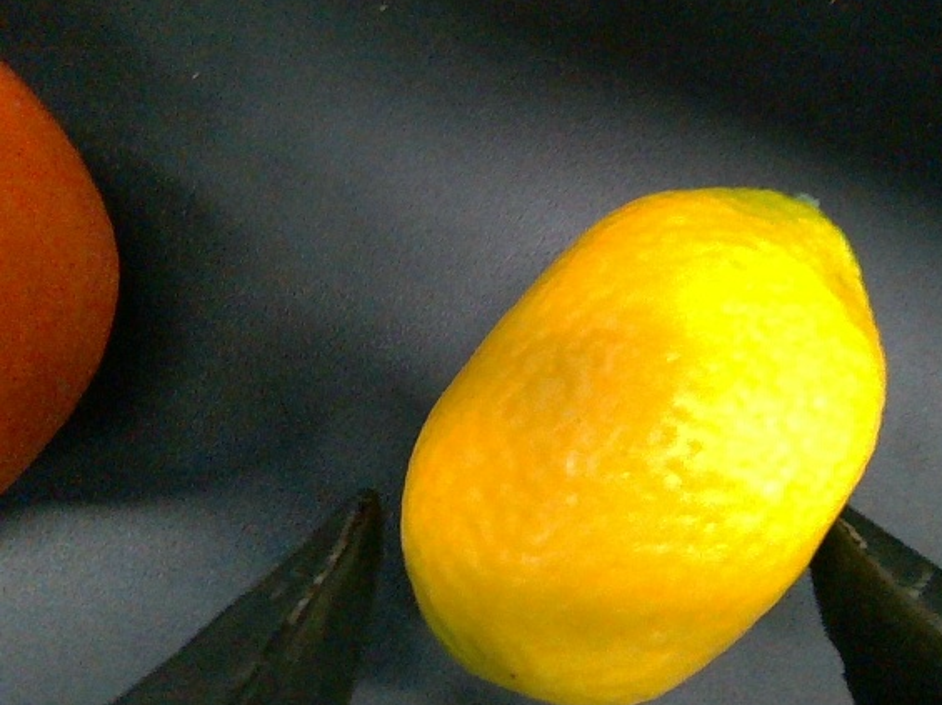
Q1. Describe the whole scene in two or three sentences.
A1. A bright yellow fruit that looks like a lemon sits on a dark grey surface, with strong light on its right side. A smooth, rounded orange object is partly in view at the left edge. Two dark gripper fingers reach in from the bottom of the picture, on either side of the lower part of the fruit.

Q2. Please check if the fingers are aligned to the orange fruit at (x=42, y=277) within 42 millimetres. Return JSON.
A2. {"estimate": false}

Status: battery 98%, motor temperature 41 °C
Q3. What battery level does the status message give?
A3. 98%

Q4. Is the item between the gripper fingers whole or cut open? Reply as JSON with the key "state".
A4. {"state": "whole"}

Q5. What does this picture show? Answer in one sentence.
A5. A yellow, lemon-like fruit lies on a dark surface by the gripper's dark fingers, with part of a round orange object at the left edge.

